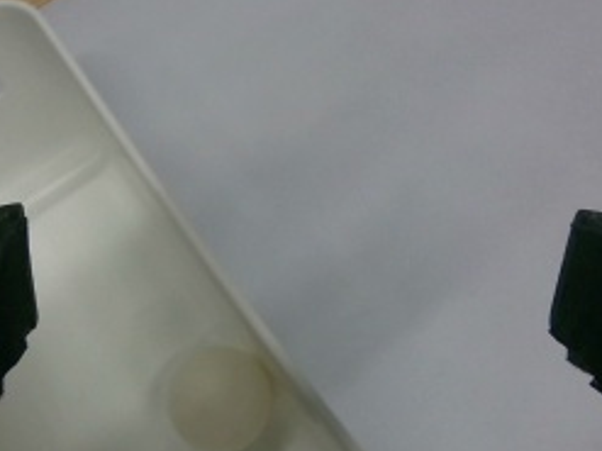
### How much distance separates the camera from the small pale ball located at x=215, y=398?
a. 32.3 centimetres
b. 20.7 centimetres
b.

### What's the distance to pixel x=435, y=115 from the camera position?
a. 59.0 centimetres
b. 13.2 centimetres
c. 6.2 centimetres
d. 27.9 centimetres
d.

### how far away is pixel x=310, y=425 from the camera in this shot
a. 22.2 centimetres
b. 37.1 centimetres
a.

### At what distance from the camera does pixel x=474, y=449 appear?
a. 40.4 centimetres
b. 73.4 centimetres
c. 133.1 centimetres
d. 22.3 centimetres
d.

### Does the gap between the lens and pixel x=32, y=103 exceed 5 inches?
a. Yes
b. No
a.

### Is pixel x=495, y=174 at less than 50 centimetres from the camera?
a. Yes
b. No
a.

